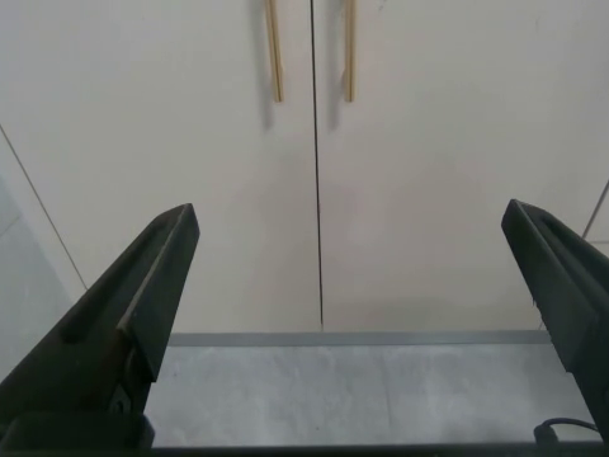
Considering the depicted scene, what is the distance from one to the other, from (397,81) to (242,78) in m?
0.18

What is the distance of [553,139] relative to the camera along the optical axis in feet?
1.66

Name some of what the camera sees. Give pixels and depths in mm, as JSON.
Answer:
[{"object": "double cabinet doors", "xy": [319, 165], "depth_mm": 543}]

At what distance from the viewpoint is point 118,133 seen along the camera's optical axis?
0.53 meters

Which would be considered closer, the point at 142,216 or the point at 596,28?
the point at 596,28

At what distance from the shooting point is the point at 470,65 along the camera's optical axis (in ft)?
1.50

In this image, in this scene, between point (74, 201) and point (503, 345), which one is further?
point (503, 345)

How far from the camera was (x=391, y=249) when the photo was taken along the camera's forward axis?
2.065ft

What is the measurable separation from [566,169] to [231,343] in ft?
2.19

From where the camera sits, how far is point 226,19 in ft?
1.44

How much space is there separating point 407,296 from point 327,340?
0.21 m

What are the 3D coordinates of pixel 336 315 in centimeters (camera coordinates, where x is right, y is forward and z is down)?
(5.9, 73.1, 15.5)

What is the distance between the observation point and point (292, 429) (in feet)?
2.36

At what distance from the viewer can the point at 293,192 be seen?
22.51 inches

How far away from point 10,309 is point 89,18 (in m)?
0.41

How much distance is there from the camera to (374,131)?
0.51 metres

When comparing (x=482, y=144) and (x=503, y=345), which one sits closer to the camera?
(x=482, y=144)

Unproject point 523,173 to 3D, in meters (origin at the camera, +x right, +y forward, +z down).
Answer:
(0.293, 0.536, -0.074)
